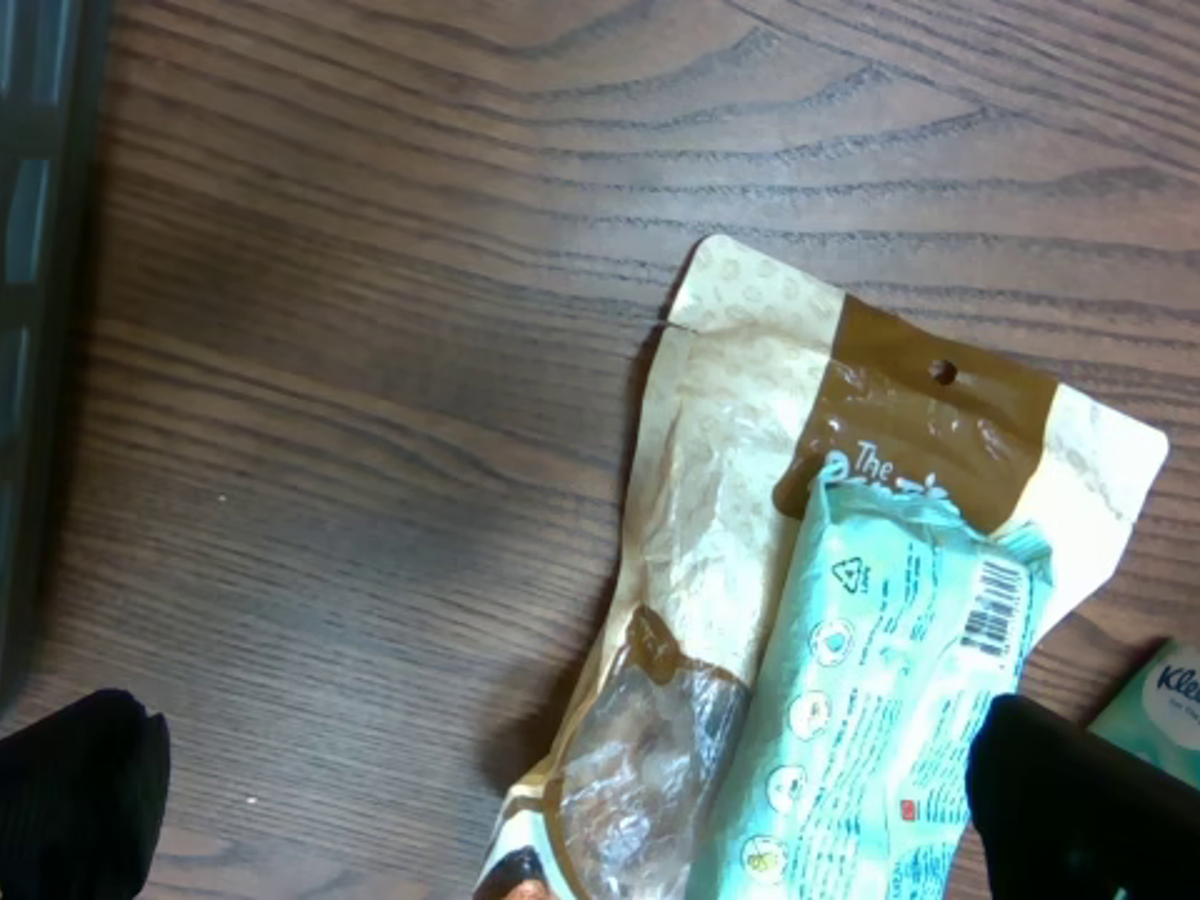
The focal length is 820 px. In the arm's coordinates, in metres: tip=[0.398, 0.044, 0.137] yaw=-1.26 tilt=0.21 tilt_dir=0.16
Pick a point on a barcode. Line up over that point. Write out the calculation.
Barcode: pixel (1001, 583)
Where the gripper would land: (523, 444)
Gap right in the image ≈ 0.127 m
Gap up in the image ≈ -0.030 m
Image right, in the arm's axes = (cos(yaw), sin(yaw)) = (cos(-1.26), sin(-1.26)) = (0.306, -0.952)
Image up, in the arm's axes = (-sin(yaw), cos(yaw)) = (0.952, 0.306)
Move = gap right · image right + gap up · image up = 0.127 · (0.306, -0.952) + (-0.030) · (0.952, 0.306) = (0.010, -0.130) m
New position = tip + move = (0.398, 0.044) + (0.010, -0.130) = (0.408, -0.086) m
Distance to move = √(0.010² + (-0.130)²) = 0.130 m
Lined up before moving (within 0.02 m)? 0.130 ≥ 0.02, so no
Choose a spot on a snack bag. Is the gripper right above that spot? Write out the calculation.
Snack bag: pixel (801, 378)
Where the gripper would land: (523, 444)
Gap right in the image ≈ 0.073 m
Gap up in the image ≈ 0.022 m
Image right, in the arm's axes = (cos(yaw), sin(yaw)) = (cos(-1.26), sin(-1.26)) = (0.306, -0.952)
Image up, in the arm's axes = (-sin(yaw), cos(yaw)) = (0.952, 0.306)
Move = gap right · image right + gap up · image up = 0.073 · (0.306, -0.952) + 0.022 · (0.952, 0.306) = (0.043, -0.063) m
New position = tip + move = (0.398, 0.044) + (0.043, -0.063) = (0.441, -0.019) m
Distance to move = √(0.043² + (-0.063)²) = 0.076 m
Lined up (within 0.02 m)? 0.076 ≥ 0.02, so no
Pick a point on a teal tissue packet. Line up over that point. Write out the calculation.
Teal tissue packet: pixel (913, 596)
Where the gripper would land: (523, 444)
Gap right in the image ≈ 0.099 m
Gap up in the image ≈ -0.030 m
Image right, in the arm's axes = (cos(yaw), sin(yaw)) = (cos(-1.26), sin(-1.26)) = (0.306, -0.952)
Image up, in the arm's axes = (-sin(yaw), cos(yaw)) = (0.952, 0.306)
Move = gap right · image right + gap up · image up = 0.099 · (0.306, -0.952) + (-0.030) · (0.952, 0.306) = (0.002, -0.103) m
New position = tip + move = (0.398, 0.044) + (0.002, -0.103) = (0.400, -0.059) m
Distance to move = √(0.002² + (-0.103)²) = 0.103 m
Lined up before moving (within 0.02 m)? 0.103 ≥ 0.02, so no
